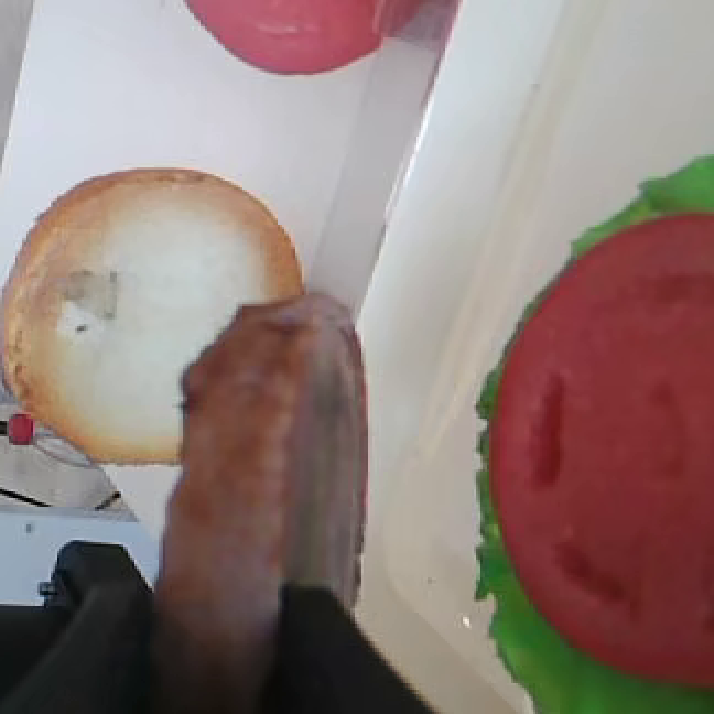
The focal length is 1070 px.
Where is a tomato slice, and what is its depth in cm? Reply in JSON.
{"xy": [704, 417], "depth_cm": 18.4}
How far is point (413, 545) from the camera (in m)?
0.296
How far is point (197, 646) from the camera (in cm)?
11.1
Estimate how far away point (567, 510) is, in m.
0.207
